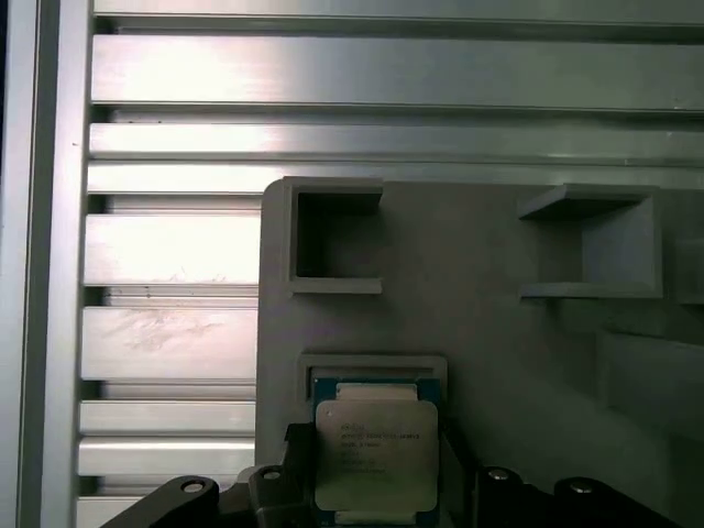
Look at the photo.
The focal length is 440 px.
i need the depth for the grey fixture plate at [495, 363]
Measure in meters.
0.180 meters
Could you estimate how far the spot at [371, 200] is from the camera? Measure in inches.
6.2 inches
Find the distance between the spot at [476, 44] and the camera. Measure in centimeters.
19.4 centimeters
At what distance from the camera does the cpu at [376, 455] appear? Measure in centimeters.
14.9 centimeters
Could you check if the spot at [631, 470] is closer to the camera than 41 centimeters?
yes
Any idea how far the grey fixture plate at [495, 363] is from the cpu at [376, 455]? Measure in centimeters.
6.5 centimeters
